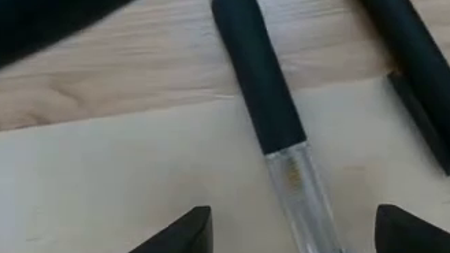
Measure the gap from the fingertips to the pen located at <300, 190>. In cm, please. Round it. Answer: 1
